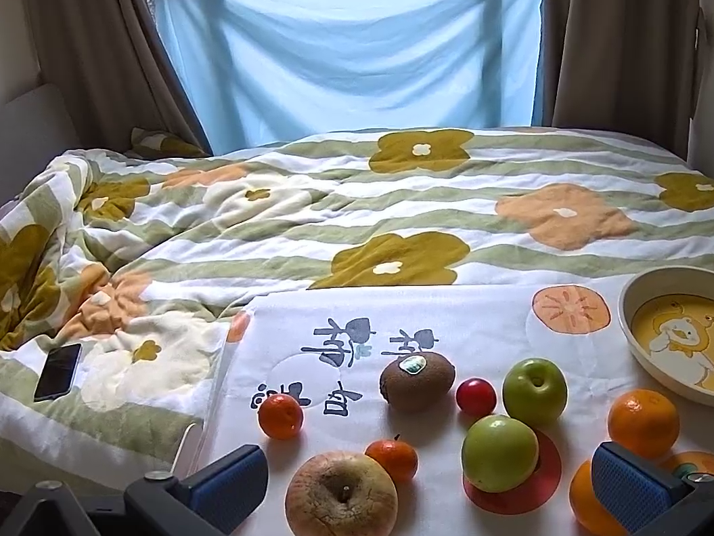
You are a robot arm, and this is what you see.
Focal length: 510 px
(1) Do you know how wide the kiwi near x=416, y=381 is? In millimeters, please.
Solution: 60 mm.
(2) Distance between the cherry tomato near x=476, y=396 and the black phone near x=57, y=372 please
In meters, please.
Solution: 0.747 m.
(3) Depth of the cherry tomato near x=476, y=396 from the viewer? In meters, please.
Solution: 0.397 m.
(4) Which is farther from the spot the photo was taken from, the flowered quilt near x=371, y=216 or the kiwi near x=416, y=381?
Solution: The flowered quilt.
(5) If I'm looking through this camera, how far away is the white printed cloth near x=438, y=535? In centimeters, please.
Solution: 32.8 cm.
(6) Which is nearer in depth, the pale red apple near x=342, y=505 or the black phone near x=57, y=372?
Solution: The pale red apple.
